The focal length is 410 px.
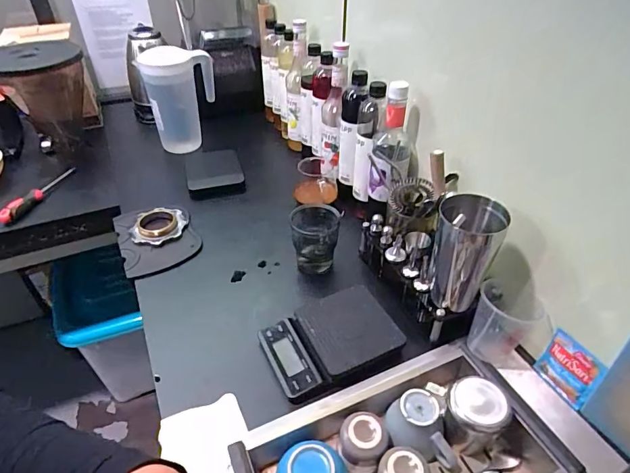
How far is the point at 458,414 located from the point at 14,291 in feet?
6.096

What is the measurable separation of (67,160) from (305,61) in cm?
67.8

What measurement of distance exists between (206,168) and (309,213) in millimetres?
380

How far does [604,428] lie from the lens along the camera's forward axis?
529mm

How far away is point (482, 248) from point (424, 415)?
229 mm

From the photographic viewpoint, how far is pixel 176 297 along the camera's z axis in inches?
28.71

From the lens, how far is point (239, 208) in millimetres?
932

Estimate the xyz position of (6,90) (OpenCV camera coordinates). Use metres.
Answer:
(-0.694, -0.329, 0.928)

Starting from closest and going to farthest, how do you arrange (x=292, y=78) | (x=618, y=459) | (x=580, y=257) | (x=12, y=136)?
(x=618, y=459)
(x=580, y=257)
(x=292, y=78)
(x=12, y=136)

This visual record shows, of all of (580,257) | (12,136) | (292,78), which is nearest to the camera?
(580,257)

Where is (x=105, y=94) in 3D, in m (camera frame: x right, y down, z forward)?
(-0.711, -0.482, 1.399)

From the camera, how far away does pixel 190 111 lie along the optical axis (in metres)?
1.147

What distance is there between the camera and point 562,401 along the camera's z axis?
56.3cm

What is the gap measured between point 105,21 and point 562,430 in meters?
1.567

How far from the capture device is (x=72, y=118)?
1108 mm

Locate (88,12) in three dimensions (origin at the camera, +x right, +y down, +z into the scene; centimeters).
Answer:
(-71.2, -70.5, 129.9)

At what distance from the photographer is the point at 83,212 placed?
923 mm

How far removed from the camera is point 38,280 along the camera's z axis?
163.6 cm

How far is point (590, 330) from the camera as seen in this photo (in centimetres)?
65.5

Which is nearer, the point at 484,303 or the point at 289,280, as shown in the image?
the point at 484,303

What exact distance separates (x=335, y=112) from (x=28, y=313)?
5.462 ft

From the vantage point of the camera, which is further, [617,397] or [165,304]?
[165,304]

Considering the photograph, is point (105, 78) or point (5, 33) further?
point (105, 78)
